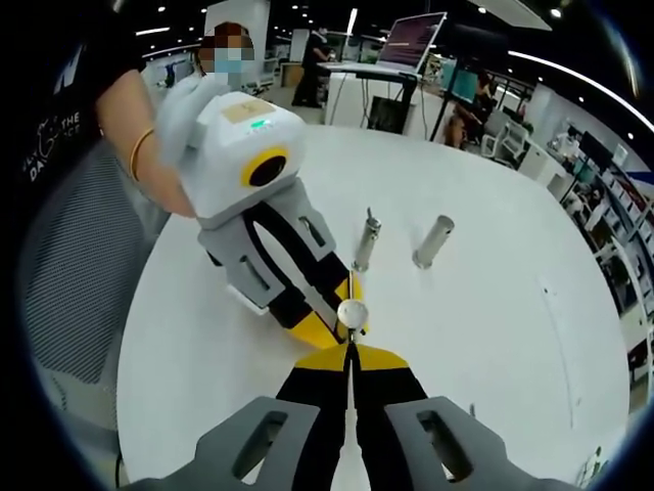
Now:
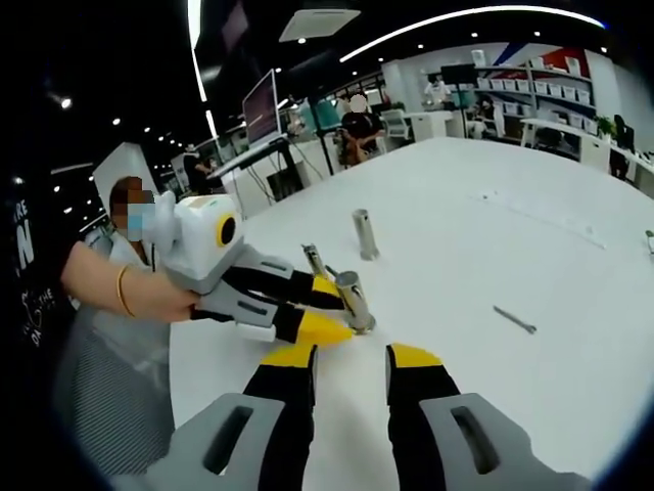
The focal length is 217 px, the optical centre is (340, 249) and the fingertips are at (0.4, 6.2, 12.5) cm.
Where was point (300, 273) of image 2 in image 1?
[336, 260]
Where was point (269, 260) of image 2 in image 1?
[312, 218]
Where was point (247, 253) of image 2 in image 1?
[293, 191]
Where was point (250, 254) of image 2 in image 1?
[296, 194]
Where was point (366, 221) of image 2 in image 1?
[445, 235]
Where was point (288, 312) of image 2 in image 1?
[294, 302]
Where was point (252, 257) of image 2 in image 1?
[296, 201]
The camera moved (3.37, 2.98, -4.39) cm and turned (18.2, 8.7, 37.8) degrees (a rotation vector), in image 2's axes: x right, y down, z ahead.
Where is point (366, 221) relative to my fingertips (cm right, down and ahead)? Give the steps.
In image 1: (445, 235)
Lens distortion: too large to triangulate
Depth ≈ 25.7 cm
Right of the camera = (x − centre x) × depth ÷ focal length = (366 − 340) × 25.7 ÷ 217 = 3.1 cm
Down from the camera = (y − centre y) × depth ÷ focal length = (221 − 249) × 25.7 ÷ 217 = -3.3 cm
From the fingertips = (right, down, depth) − fingertips = (3.1, -3.3, 25.7) − (0.4, 6.2, 12.5) = (2.7, -9.5, 13.2) cm
Is that point where the fingertips would close? no
